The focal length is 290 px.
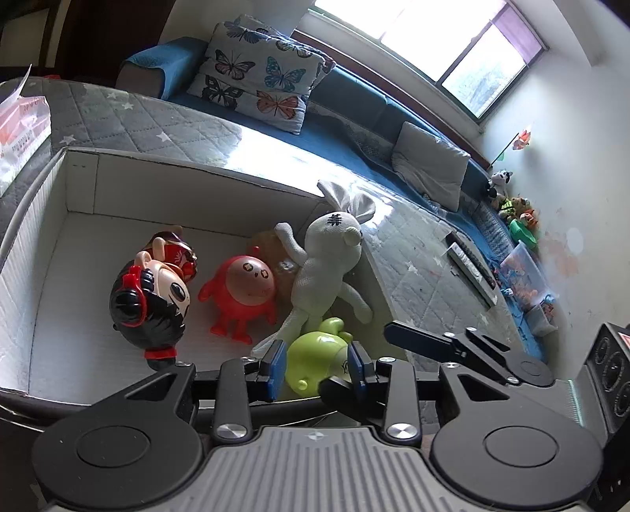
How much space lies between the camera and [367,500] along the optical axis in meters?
0.04

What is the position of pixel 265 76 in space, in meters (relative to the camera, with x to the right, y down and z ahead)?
(-0.253, -0.969, 1.159)

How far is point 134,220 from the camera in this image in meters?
0.22

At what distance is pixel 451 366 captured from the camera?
0.10 meters

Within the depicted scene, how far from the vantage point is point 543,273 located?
165.1 cm

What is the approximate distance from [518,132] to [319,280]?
2837 mm

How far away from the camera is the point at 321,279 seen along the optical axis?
22.8 centimetres

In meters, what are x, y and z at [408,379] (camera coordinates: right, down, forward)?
(0.030, 0.034, 0.091)

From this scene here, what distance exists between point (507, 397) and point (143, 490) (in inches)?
3.60

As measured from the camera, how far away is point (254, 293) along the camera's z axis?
203mm

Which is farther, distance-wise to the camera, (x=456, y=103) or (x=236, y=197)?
(x=456, y=103)

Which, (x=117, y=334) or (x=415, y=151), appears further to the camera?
(x=415, y=151)

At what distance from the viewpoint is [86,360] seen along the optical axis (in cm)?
14.2

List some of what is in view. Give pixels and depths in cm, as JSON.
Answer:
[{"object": "big-headed doll", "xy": [153, 295], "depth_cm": 14.2}, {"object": "white box", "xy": [156, 174], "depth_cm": 19.9}, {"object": "red toy", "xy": [244, 287], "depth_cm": 20.0}, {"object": "knitted rabbit", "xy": [326, 252], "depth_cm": 23.5}, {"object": "quilt", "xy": [413, 284], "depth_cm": 40.8}, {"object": "green toy", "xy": [311, 351], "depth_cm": 17.8}]

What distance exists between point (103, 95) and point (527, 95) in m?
3.18

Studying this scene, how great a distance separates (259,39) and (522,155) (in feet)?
7.31

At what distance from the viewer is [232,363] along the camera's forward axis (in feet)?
0.33
